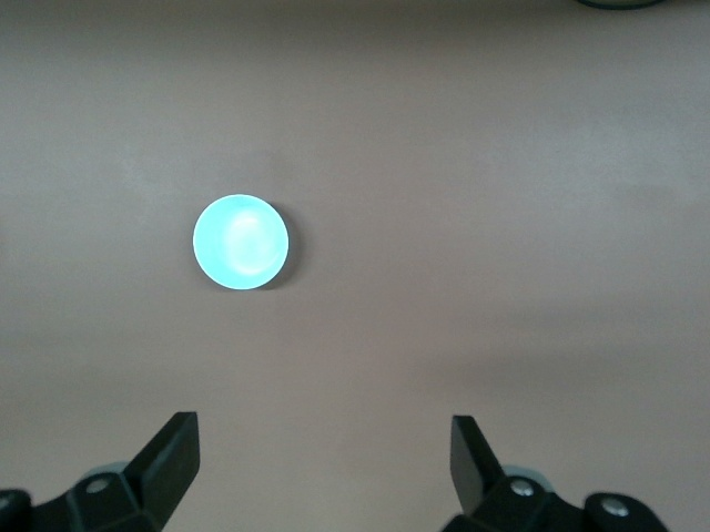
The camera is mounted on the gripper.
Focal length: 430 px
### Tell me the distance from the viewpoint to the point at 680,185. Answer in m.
0.579 m.

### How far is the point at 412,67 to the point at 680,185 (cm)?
39.9 cm.

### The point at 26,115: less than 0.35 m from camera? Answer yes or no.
No.

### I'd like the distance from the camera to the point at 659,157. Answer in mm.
575 mm.

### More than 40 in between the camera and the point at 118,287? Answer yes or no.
No.

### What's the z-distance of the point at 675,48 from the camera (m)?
0.562 m.

